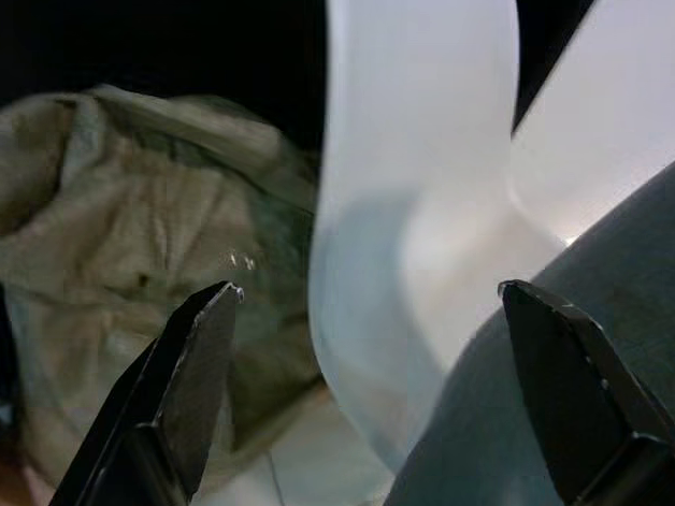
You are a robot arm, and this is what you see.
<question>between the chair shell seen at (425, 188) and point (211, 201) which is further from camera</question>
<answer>The chair shell seen at (425, 188).</answer>
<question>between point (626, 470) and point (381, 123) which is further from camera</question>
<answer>Point (381, 123).</answer>
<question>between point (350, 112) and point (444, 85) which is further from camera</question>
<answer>Point (444, 85).</answer>
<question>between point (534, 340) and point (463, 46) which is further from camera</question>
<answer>Point (463, 46).</answer>
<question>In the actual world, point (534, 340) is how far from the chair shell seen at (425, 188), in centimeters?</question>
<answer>44.2 centimeters.</answer>
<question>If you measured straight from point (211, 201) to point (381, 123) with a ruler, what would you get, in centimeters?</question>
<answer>18.5 centimeters.</answer>
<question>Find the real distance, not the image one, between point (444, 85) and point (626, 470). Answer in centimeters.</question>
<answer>46.0 centimeters.</answer>
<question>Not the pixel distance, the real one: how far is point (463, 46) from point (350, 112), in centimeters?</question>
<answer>20.1 centimeters.</answer>
